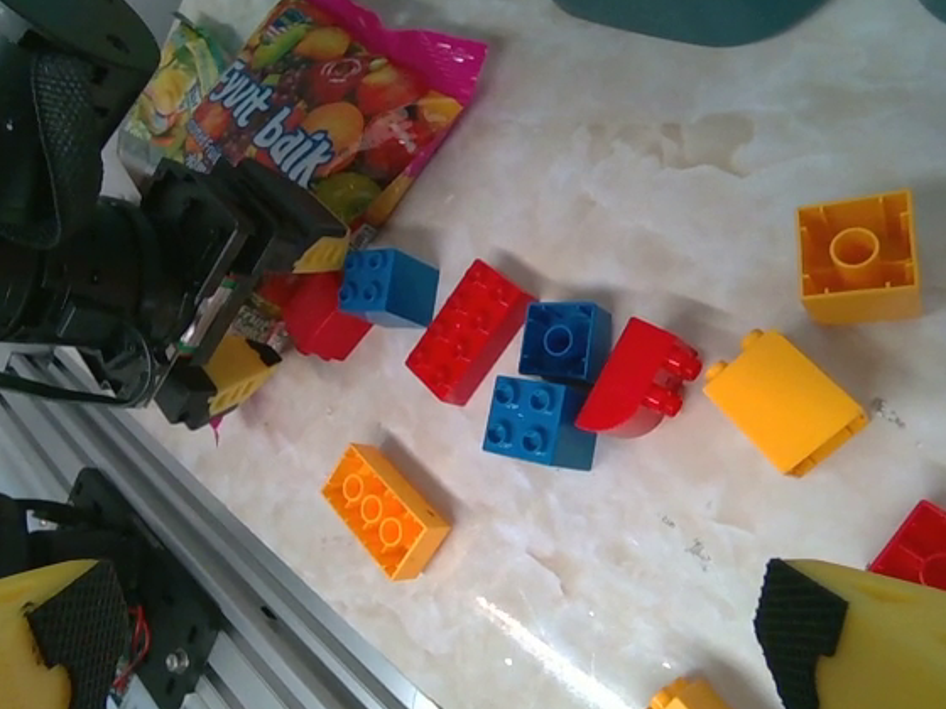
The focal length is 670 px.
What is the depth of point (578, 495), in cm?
28.2
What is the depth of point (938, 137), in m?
0.232
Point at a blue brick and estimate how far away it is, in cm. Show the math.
Pixel: (531, 419)
Opposite edges: (536, 461), (551, 383)
Size in pixels = √((551 − 536)² + (461 − 383)²) = 79 px
Actual size ≈ 3.1 cm
Depth = focal length × actual size ÷ size in pixels = 670 × 3.1 ÷ 79 = 26.3 cm
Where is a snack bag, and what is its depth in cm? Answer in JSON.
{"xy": [343, 100], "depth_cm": 36.3}
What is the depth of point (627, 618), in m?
0.260
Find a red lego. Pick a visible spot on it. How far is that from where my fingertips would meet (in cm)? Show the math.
Where the fingertips would meet: pixel (443, 594), depth ≈ 9.3 cm
Red lego: pixel (475, 326), depth ≈ 30.7 cm
Ahead = object depth − fingertip depth = 30.7 − 9.3 = 21.4 cm
Right of the fingertips ≈ 1.6 cm
Down from the fingertips ≈ -4.3 cm
Total distance = √(ahead² + right² + down²) = √(21.4² + 1.6² + (-4.3)²) = 21.9 cm
